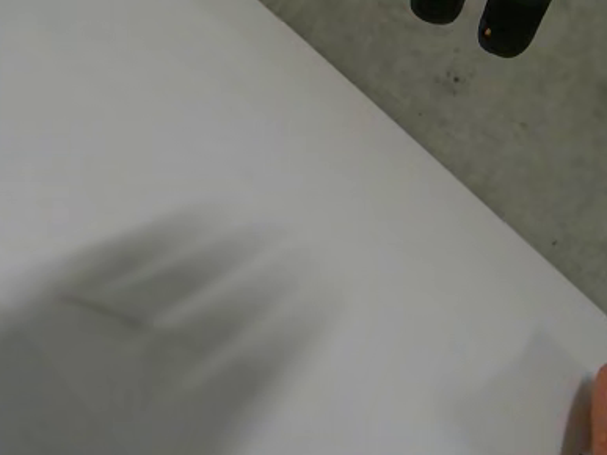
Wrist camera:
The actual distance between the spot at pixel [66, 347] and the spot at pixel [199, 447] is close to six centimetres.
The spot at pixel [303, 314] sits thirty-one centimetres from the camera.
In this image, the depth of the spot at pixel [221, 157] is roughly thirty-seven centimetres.
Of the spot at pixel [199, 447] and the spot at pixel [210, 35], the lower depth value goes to the spot at pixel [199, 447].
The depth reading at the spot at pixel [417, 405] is thirty-one centimetres.
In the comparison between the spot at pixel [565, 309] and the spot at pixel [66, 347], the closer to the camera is the spot at pixel [66, 347].
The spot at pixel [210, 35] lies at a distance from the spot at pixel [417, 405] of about thirty-five centimetres.
